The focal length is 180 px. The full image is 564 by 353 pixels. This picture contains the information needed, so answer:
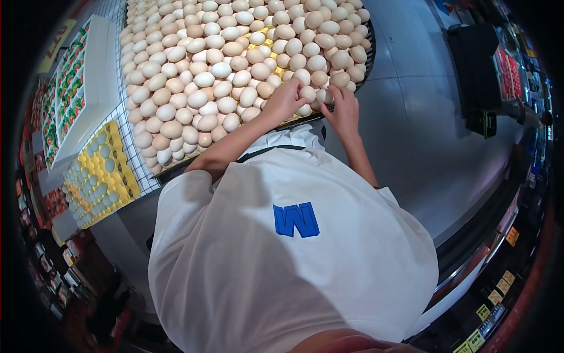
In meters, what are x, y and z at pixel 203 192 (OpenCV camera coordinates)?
(-0.144, 0.020, 0.273)

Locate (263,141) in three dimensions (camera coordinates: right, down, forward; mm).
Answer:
(-63, -90, 408)

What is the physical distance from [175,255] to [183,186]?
135 millimetres

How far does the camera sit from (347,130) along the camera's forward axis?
38.2cm

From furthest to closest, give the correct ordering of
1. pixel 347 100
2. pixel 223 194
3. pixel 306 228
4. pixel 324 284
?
pixel 347 100, pixel 223 194, pixel 306 228, pixel 324 284

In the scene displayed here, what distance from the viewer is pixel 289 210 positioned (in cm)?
22.2

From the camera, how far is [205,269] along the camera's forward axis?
0.160 meters

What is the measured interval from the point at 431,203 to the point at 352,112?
239.1cm

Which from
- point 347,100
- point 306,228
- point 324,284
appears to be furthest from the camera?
point 347,100

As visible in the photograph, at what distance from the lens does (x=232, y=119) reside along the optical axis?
41.1cm

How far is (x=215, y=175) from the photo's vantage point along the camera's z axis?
325mm

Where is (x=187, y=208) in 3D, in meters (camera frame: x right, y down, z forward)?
(-0.153, 0.042, 0.233)

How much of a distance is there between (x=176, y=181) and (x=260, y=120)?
208mm

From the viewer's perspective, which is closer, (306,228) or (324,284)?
(324,284)

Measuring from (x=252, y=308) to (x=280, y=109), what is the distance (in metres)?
0.340

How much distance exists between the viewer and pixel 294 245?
17.8 cm

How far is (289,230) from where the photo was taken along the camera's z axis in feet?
0.638

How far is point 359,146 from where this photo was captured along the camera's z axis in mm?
393

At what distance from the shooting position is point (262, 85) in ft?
1.321

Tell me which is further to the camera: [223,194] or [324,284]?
[223,194]

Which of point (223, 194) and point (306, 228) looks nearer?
point (306, 228)

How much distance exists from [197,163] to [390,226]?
0.340 meters

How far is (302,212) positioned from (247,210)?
2.66 inches
